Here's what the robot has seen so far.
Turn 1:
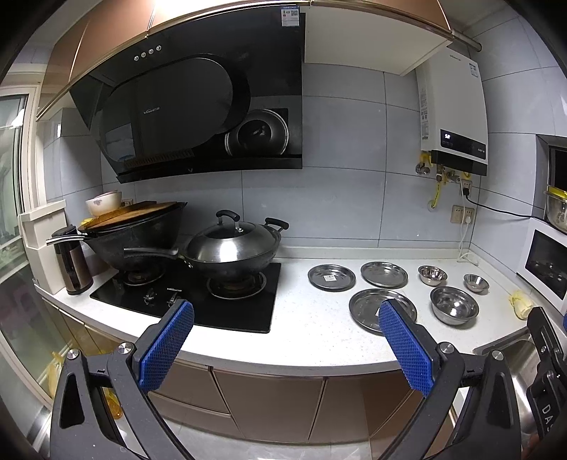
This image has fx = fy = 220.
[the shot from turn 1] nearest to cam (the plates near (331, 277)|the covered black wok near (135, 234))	The covered black wok
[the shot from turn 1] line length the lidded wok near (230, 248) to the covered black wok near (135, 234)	29.6 cm
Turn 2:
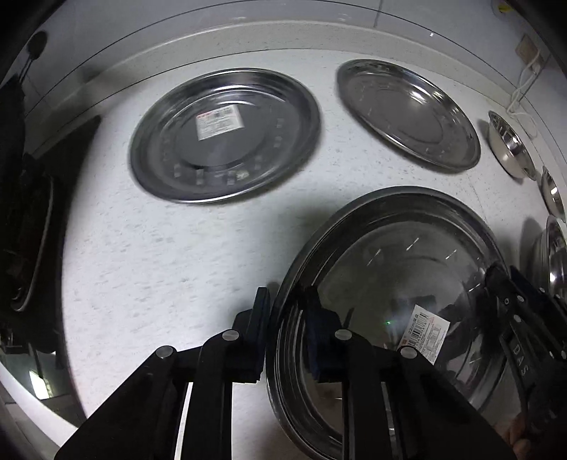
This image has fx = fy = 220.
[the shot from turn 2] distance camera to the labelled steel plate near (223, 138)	19.9 cm
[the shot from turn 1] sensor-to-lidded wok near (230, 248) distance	57.0 cm
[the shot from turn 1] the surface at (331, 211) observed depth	85.2 cm
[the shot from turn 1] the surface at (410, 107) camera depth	66.7 cm
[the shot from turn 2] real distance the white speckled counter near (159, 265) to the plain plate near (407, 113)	34.1 cm
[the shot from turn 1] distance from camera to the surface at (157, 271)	73.8 cm
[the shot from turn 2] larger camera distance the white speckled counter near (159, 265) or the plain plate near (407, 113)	The plain plate
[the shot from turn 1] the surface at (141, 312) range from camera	52.6 cm
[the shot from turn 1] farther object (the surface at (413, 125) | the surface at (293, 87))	The surface at (413, 125)
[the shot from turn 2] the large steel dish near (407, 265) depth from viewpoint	14.9 cm
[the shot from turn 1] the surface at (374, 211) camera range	83.6 cm
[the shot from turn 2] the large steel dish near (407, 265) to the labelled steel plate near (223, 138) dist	20.6 cm
